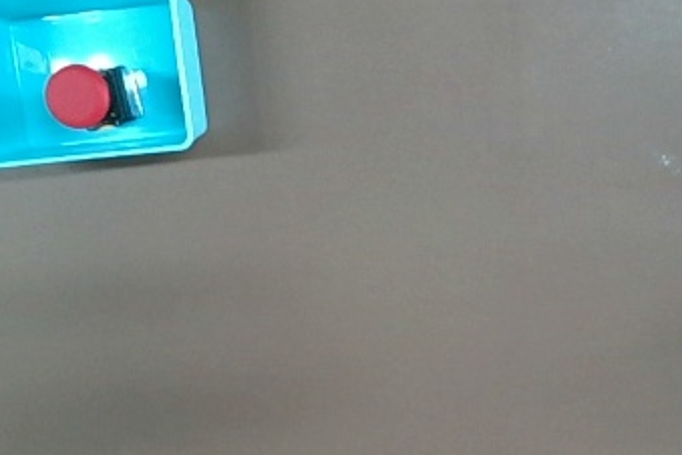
**Question:** How wide must the gripper open to fit around the red button? Report lengths in inches.
**Answer:** 1.5 inches

**Question:** how far away is the red button from the camera in this shot
Report lengths in inches.
**Answer:** 18.5 inches

